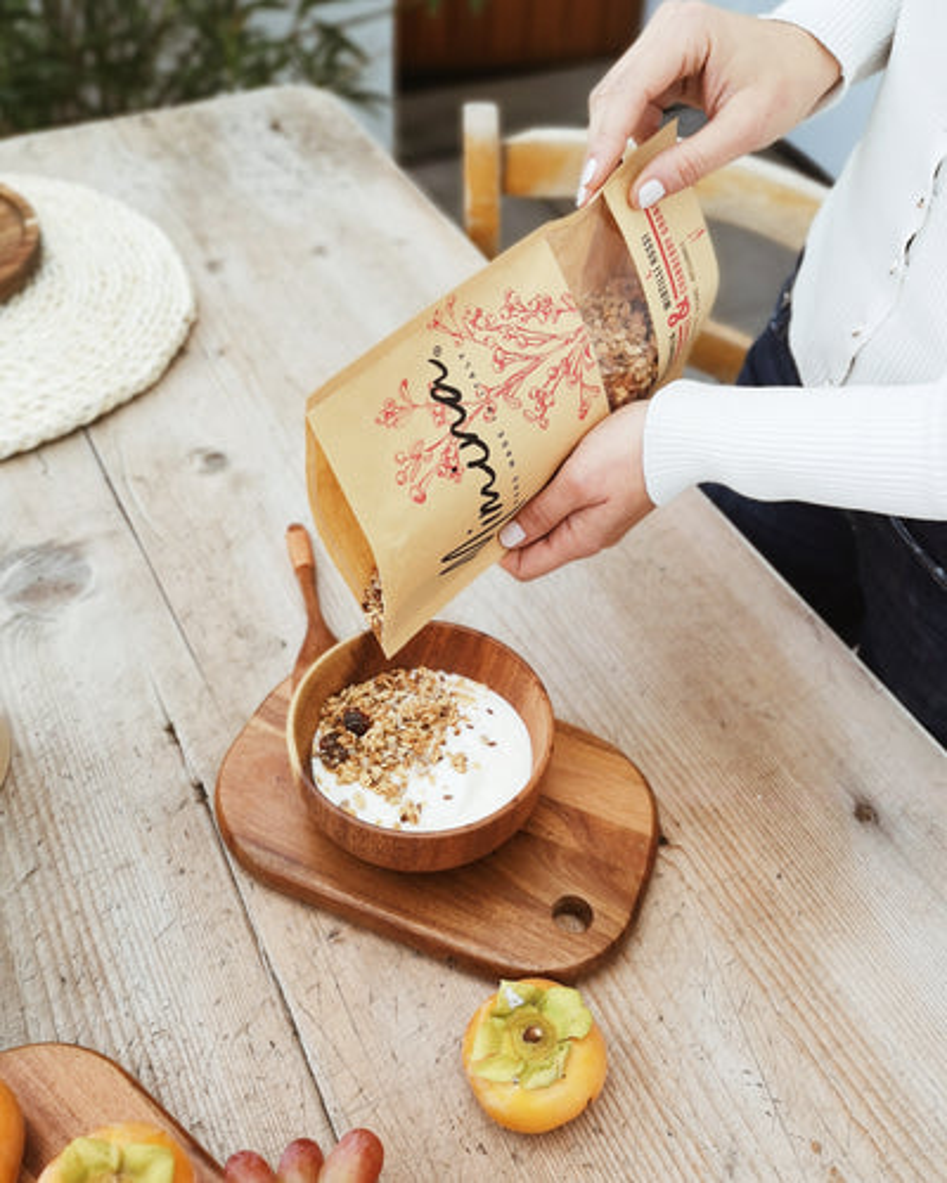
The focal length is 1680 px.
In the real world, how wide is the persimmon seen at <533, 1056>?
6.7 cm
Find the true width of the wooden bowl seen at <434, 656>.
13.9 cm
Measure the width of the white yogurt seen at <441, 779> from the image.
9.9 cm
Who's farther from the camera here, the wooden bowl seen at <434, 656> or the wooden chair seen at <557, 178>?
The wooden chair
